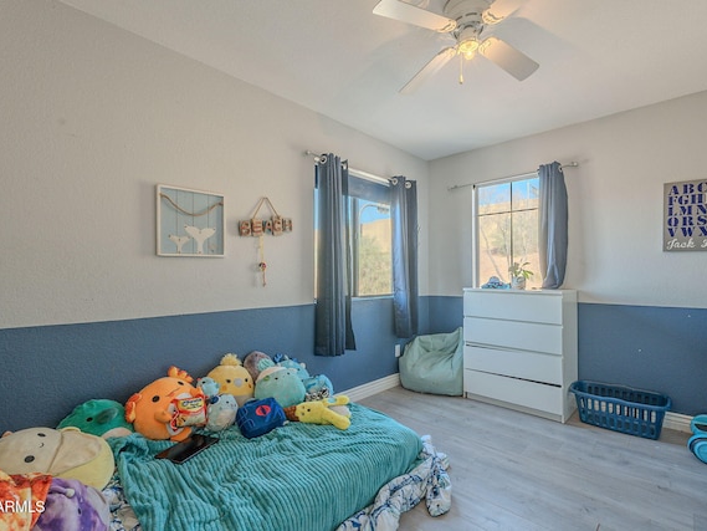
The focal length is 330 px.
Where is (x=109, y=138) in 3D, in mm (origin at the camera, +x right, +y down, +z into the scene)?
(-1276, -665, 1738)

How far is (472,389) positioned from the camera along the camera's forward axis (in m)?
3.02

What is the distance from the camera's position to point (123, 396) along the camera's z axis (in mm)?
1758

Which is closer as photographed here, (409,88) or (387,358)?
(409,88)

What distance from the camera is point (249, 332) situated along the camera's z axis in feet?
7.46

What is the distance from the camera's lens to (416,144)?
133 inches

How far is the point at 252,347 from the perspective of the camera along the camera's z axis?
90.2 inches

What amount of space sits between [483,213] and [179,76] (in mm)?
2884

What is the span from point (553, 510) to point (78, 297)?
8.33 ft

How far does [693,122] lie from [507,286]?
1734 mm

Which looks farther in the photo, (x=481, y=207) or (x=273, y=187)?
(x=481, y=207)

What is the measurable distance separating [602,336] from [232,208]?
3054 millimetres

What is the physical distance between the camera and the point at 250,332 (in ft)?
7.48

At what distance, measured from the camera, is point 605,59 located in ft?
6.51

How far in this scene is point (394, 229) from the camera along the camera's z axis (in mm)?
3295

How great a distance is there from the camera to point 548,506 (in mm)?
1625

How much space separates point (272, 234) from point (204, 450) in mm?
1388

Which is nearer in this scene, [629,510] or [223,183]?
[629,510]

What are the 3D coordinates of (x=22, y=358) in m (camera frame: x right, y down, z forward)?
(-1.49, 0.42, 1.49)

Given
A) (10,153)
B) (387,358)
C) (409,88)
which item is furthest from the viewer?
(387,358)

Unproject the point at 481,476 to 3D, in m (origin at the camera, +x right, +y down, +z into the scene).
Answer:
(0.72, 1.19, 1.87)

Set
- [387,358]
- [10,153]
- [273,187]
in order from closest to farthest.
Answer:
[10,153] → [273,187] → [387,358]

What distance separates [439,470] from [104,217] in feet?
7.27
